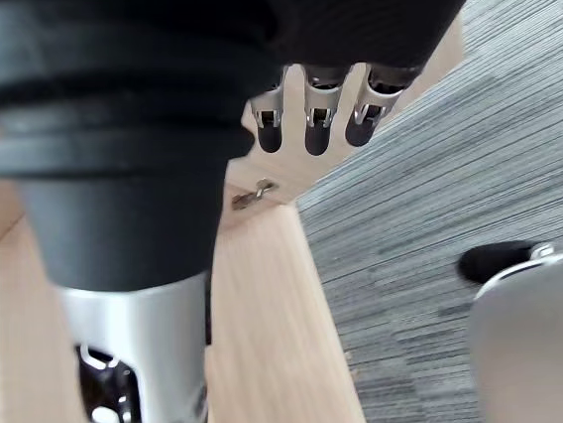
Operator: Need depth of the surface at column 537, row 369 from the camera.
Robot: 12 centimeters
Operator: Is the surface at column 470, row 19 or is the surface at column 498, row 246 the farther one from the camera?
Robot: the surface at column 470, row 19
Operator: Is it the case that the surface at column 494, row 143 lies farther from the camera than the surface at column 559, row 419? Reply YES or NO.
Robot: YES
Operator: The surface at column 498, row 246 to the surface at column 537, row 369, how far?
Robot: 46 centimeters
Operator: Depth of the surface at column 399, row 85 from the viewer?
Robot: 12 centimeters
Operator: Estimate how far from the lens the surface at column 527, row 405 is.
Robot: 12 centimeters
Operator: The surface at column 399, row 85 to the surface at column 527, row 405, how far?
Robot: 14 centimeters
Operator: I'm wondering how far the surface at column 470, row 19 is from the surface at column 559, row 419.
Robot: 72 centimeters
